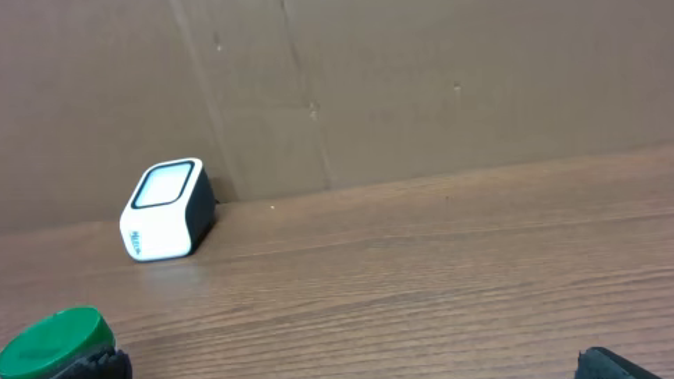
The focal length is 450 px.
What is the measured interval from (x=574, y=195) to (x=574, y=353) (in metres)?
0.237

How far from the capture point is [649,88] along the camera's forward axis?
0.523 meters

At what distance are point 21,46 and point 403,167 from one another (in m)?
0.569

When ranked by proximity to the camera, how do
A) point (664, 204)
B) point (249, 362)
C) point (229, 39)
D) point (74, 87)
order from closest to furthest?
point (249, 362)
point (664, 204)
point (229, 39)
point (74, 87)

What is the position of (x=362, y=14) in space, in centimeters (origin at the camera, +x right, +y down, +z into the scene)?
(3.2, -21.3, 55.6)

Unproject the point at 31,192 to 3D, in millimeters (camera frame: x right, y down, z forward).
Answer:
(-512, 6, 781)

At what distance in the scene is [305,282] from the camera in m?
0.459

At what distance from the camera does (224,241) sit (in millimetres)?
587

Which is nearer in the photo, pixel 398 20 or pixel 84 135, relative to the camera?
pixel 398 20

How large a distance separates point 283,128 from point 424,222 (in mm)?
248

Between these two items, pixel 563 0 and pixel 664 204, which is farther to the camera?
pixel 563 0

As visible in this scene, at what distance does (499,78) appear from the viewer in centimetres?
55.4

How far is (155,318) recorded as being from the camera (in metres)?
0.463

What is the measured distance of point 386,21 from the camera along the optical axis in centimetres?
55.4

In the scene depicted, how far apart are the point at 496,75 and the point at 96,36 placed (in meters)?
0.536

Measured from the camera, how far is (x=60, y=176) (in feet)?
2.476

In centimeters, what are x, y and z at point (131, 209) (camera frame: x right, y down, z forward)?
(-25.5, 2.6, 57.6)

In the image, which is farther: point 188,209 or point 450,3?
point 188,209

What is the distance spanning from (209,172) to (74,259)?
0.219 metres

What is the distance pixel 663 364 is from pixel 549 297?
9.2 centimetres

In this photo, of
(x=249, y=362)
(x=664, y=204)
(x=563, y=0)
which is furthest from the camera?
(x=563, y=0)

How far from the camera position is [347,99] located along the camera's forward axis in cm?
60.5

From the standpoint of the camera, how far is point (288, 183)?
0.674m
